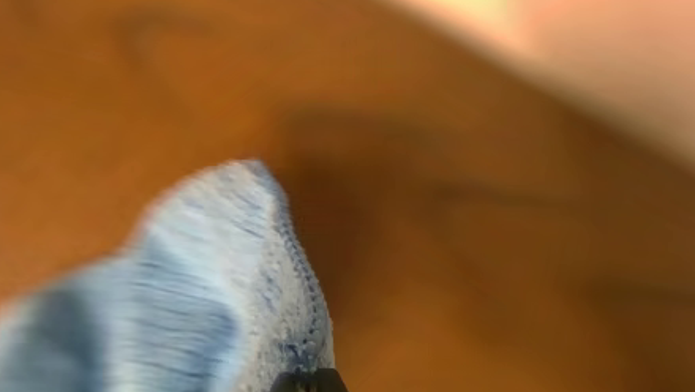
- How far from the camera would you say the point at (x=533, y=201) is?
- I'd estimate 304 millimeters.
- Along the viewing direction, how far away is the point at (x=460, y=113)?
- 309 millimeters or so.
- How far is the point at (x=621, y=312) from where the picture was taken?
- Close to 298 millimeters.
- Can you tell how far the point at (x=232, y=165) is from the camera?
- About 273 millimeters from the camera.
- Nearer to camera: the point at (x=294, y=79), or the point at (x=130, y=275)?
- The point at (x=130, y=275), I think.
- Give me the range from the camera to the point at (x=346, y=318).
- Maybe 273 millimeters.
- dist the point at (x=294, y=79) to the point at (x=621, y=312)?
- 226 millimeters
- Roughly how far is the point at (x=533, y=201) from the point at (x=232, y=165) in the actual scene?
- About 171 millimeters apart.
